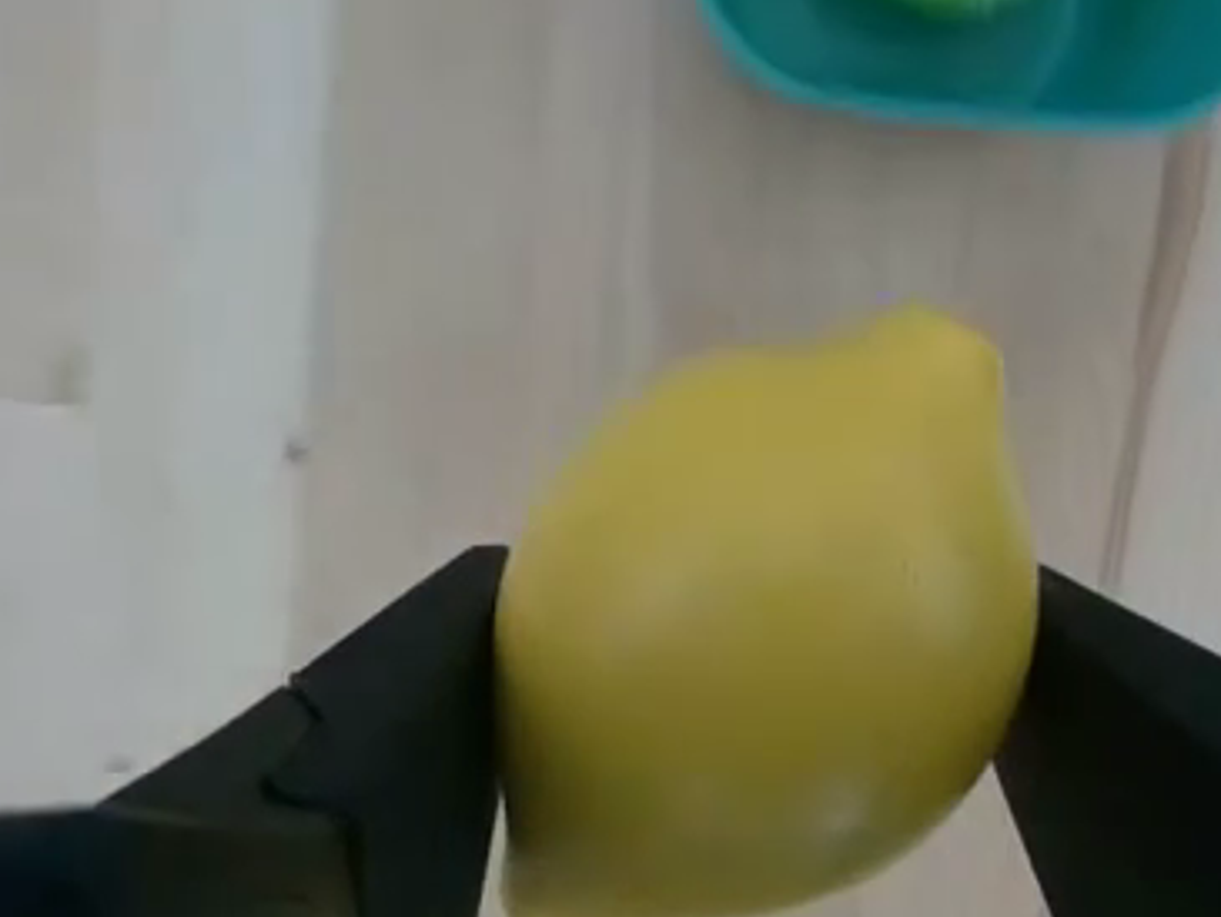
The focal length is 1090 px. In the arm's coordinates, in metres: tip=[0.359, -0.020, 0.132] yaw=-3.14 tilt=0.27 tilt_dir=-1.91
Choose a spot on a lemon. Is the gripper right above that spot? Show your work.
Lemon: at (771, 580)
Where the gripper would land: (765, 612)
Offset right in the image ≈ -0.006 m
Offset up in the image ≈ 0.010 m
Image right, in the arm's axes = (cos(yaw), sin(yaw)) = (cos(-3.14), sin(-3.14)) = (-1.000, -0.002)
Image up, in the arm's axes = (-sin(yaw), cos(yaw)) = (0.002, -1.000)
Move = offset right × image right + offset up × image up = -0.006 × (-1.000, -0.002) + 0.010 × (0.002, -1.000) = (0.006, -0.010) m
Goal = tip + move = (0.359, -0.020) + (0.006, -0.010) = (0.365, -0.030) m
Distance to move = √(0.006² + (-0.010)²) = 0.012 m
Lined up (within 0.02 m)? 0.012 < 0.02, so yes
